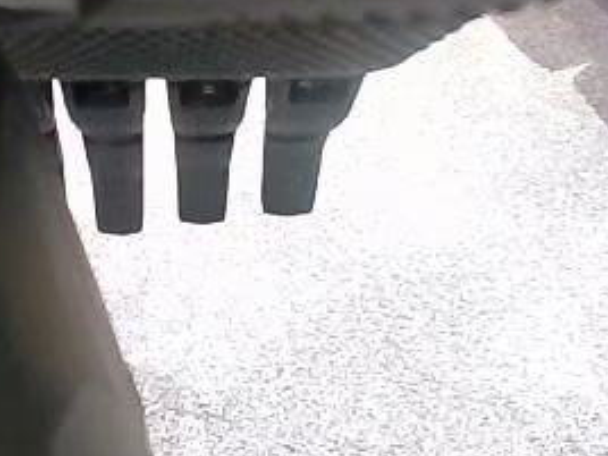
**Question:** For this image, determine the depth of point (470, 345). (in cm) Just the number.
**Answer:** 63.5

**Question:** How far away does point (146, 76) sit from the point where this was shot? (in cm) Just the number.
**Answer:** 8.1

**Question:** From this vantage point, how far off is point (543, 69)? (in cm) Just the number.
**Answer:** 79.3

